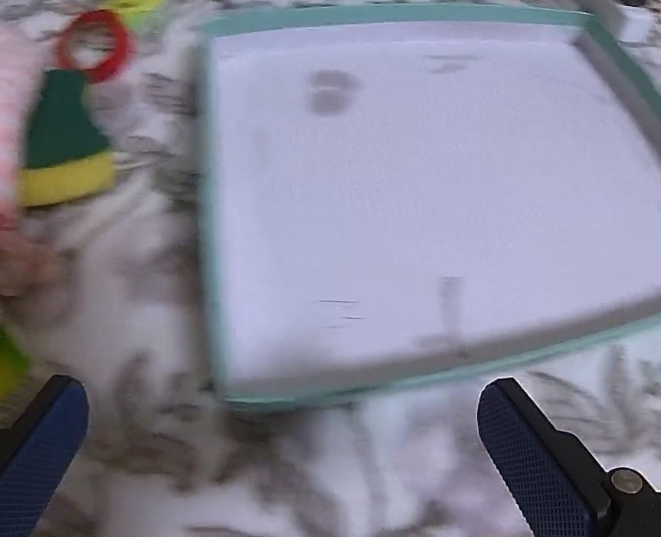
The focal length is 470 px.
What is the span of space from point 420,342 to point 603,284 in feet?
0.34

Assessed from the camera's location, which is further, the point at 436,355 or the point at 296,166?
the point at 296,166

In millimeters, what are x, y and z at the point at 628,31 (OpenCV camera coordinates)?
(278, -206, 324)

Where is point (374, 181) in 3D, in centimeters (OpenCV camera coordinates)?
(2.3, -4.4, 23.7)

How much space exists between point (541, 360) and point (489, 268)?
0.165 ft

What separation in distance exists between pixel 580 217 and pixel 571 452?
0.616ft

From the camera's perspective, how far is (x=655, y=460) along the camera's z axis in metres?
0.17

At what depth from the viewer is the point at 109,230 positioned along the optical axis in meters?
0.22

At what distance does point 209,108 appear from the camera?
22.5 centimetres

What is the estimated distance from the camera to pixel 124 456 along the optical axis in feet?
0.56

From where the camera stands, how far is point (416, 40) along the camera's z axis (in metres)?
0.30

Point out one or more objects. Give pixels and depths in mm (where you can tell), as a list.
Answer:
- teal-rimmed white box (424, 192): 235 mm
- red ring (95, 43)

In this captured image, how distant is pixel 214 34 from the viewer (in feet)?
0.86

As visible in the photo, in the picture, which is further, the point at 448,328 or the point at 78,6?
the point at 78,6

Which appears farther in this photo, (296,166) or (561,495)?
(296,166)

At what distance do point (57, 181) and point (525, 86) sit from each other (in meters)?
0.29

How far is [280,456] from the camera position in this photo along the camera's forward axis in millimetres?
174

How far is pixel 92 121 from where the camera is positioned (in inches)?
8.65
